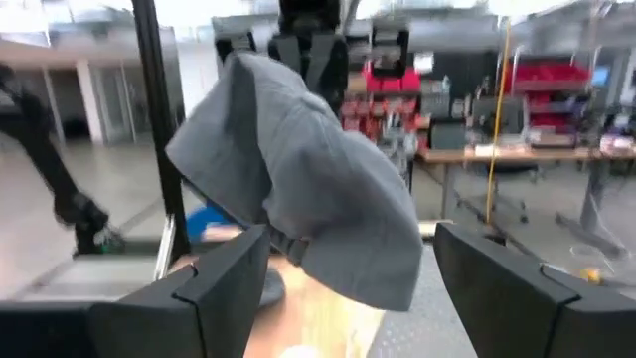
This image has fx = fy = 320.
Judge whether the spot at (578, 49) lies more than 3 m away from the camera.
Yes.
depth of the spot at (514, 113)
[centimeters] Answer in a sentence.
The spot at (514, 113) has a depth from the camera of 291.3 cm.
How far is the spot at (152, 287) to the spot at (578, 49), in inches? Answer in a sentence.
The vector from the spot at (152, 287) to the spot at (578, 49) has a length of 234.0 in.
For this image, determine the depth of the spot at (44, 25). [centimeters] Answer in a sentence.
The spot at (44, 25) appears at a camera distance of 434.8 cm.
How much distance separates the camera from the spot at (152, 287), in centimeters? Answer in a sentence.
The camera is separated from the spot at (152, 287) by 6.4 cm.
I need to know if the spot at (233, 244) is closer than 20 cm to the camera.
Yes.
